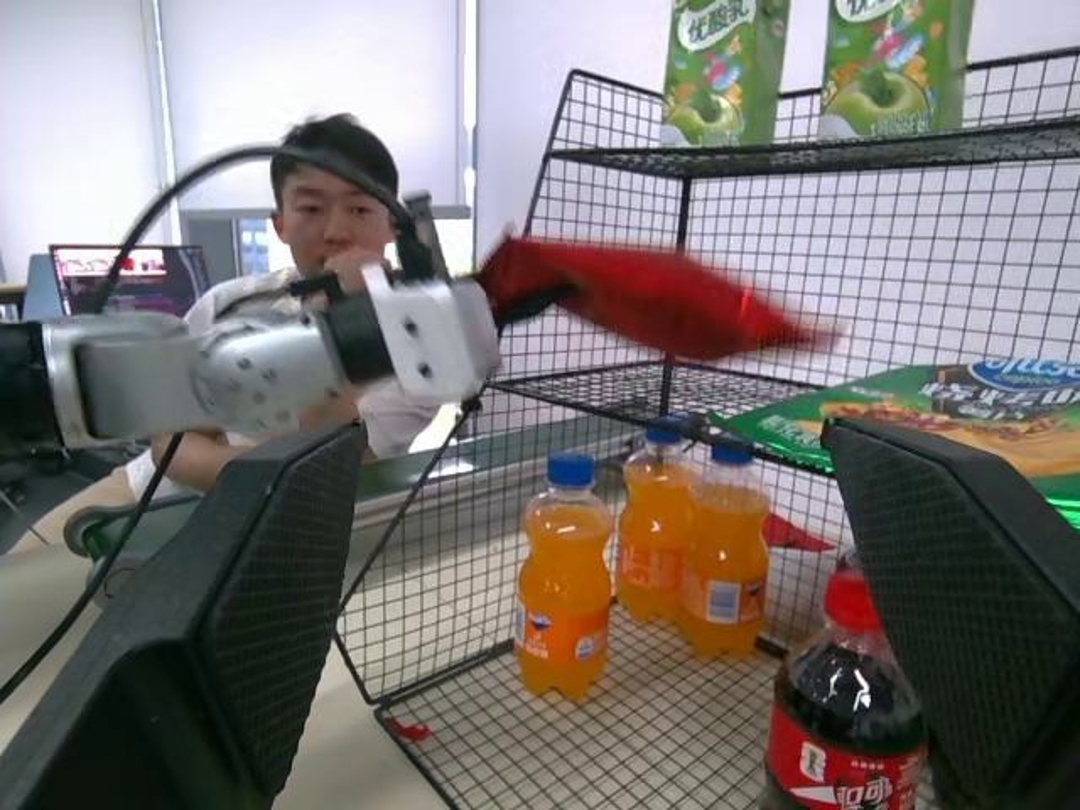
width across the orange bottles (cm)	5.7
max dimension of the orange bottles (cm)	15.7
